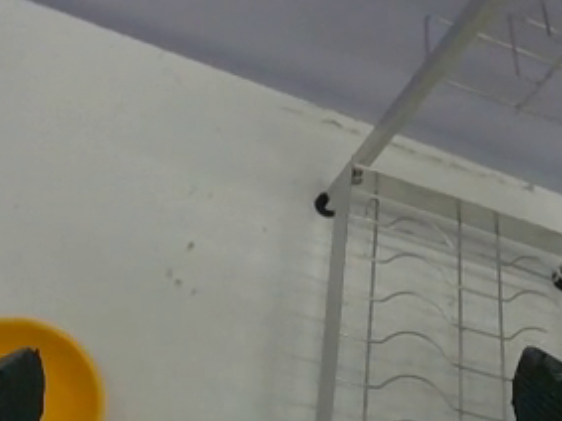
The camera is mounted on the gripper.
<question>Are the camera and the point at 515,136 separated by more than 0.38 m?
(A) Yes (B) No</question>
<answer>A</answer>
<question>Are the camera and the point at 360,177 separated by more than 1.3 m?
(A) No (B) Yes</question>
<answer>A</answer>
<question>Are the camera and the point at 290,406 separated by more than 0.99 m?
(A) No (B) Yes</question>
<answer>A</answer>
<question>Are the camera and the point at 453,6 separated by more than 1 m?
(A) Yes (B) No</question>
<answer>B</answer>
